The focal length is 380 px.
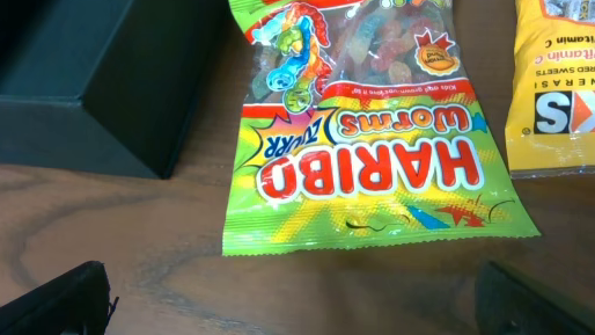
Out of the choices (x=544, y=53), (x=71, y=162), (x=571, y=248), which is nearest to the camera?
(x=571, y=248)

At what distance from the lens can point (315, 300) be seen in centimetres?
17.9

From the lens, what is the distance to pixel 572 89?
18.2 centimetres

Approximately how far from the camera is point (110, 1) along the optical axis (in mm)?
311

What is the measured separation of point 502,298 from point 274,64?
0.593 feet

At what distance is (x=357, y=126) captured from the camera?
19.3 centimetres

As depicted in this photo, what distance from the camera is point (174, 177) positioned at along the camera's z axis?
0.729 feet

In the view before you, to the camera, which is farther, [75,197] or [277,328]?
[75,197]

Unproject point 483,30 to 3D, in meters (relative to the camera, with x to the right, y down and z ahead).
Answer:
(0.118, -0.087, 0.237)

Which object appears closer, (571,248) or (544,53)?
(571,248)

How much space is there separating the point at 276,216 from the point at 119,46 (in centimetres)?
10.9

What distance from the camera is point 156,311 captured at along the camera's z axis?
188 mm

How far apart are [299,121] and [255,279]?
8.6cm

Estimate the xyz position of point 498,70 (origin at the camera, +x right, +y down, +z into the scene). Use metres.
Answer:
(0.118, -0.057, 0.221)

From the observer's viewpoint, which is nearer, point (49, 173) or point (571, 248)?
point (571, 248)

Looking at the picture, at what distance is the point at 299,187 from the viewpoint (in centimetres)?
19.1

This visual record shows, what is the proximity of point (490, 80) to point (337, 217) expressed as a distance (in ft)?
0.407

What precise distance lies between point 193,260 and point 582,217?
0.621 feet

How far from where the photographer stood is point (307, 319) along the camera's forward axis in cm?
17.6

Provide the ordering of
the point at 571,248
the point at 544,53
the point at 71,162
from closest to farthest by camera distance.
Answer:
the point at 571,248
the point at 544,53
the point at 71,162

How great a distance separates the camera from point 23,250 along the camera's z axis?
0.706 feet

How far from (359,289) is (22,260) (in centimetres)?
19.1

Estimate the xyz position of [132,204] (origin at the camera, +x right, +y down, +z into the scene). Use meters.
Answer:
(-0.097, 0.022, 0.218)
